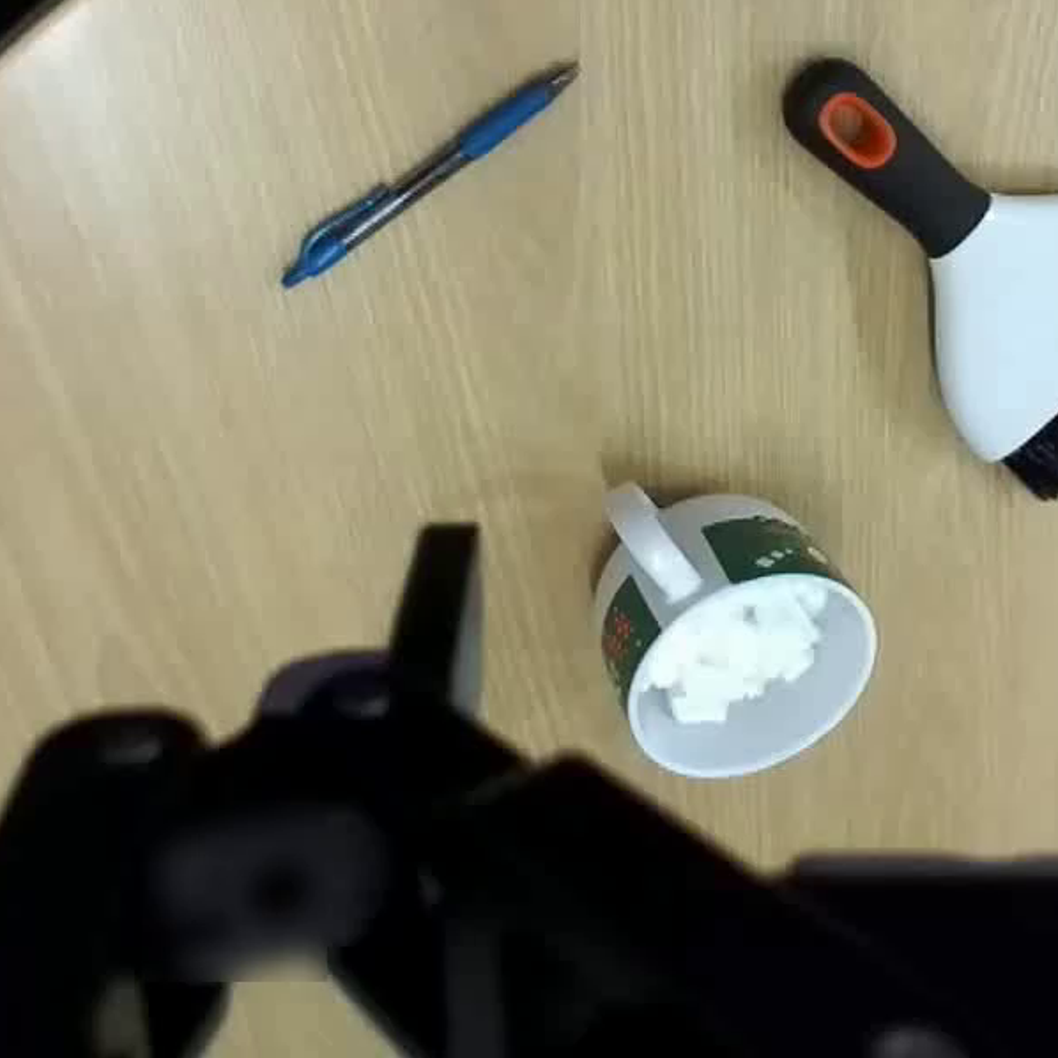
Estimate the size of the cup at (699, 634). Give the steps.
Actual size: about 13.4 cm
Edges: (592, 624), (874, 651)
Apparent size = sqrt((874 - 592)^2 + (651 - 624)^2) = 283 px
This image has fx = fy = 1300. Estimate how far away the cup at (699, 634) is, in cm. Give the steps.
Depth = focal length * actual size / apparent size = 1300 * 13.4 / 283 = 61.6 cm
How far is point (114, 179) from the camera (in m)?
0.477
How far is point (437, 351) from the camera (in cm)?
55.5
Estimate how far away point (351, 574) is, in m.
0.604
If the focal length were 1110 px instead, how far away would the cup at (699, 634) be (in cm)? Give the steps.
Depth = focal length * actual size / apparent size = 1110 * 13.4 / 283 = 52.6 cm
